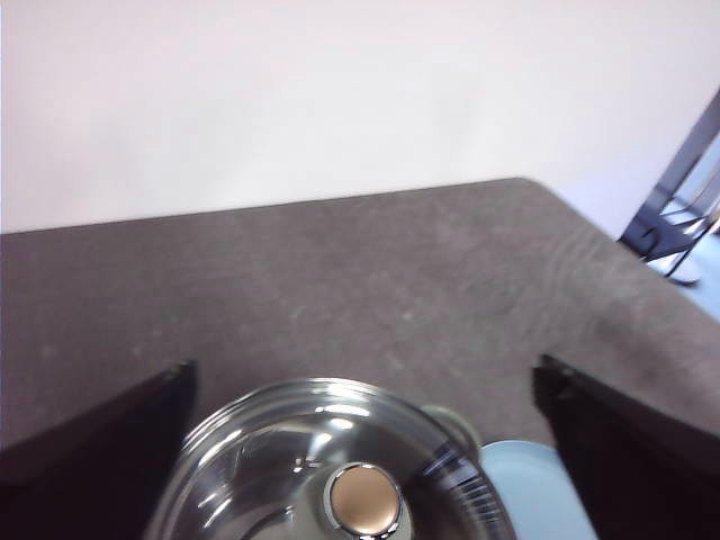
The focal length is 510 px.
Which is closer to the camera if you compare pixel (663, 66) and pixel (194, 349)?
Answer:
Pretty sure it's pixel (194, 349).
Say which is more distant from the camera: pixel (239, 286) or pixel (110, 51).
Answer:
Pixel (239, 286), by depth.
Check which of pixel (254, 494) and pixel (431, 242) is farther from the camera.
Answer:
I think pixel (431, 242).
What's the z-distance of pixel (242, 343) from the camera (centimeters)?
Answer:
Its depth is about 60 centimetres.
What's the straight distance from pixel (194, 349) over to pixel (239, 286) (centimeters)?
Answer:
~12 centimetres
